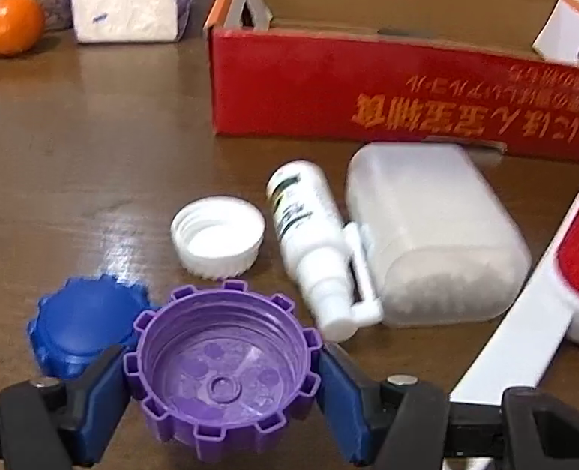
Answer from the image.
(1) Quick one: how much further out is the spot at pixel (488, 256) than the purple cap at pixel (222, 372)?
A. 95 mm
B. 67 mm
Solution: B. 67 mm
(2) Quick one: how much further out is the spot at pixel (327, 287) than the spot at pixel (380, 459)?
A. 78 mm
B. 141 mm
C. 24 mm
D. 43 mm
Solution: B. 141 mm
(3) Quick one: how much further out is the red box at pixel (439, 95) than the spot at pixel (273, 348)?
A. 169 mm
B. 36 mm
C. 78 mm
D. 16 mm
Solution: A. 169 mm
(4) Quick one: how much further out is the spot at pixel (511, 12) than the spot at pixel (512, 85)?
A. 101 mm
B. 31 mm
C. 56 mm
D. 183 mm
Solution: D. 183 mm
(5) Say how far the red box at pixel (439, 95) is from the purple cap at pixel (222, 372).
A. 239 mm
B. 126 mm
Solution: A. 239 mm
